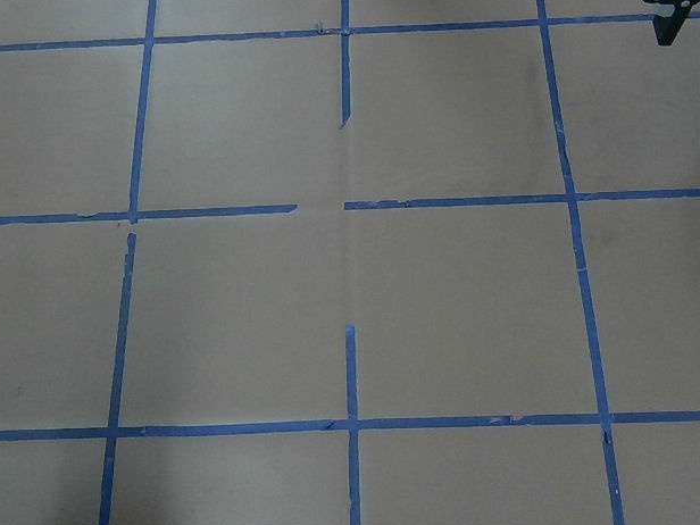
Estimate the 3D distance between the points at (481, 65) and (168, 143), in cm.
38.2
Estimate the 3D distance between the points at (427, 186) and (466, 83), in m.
0.15
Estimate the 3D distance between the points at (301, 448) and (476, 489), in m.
0.17
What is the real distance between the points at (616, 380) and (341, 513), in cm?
30.2
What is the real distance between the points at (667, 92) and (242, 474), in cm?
63.5
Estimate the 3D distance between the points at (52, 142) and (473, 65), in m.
0.51
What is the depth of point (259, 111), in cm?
94.3
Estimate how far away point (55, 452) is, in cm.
79.3
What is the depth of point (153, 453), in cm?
78.1
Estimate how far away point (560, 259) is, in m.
0.84
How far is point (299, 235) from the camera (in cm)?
87.2
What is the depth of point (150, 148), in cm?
93.2
